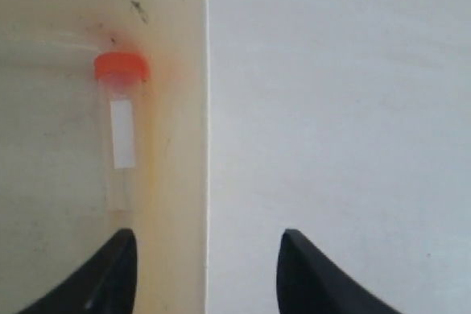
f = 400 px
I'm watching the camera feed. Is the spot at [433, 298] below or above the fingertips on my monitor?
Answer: below
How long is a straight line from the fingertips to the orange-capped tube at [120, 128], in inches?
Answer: 7.4 in
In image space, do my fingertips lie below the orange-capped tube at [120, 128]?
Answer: yes
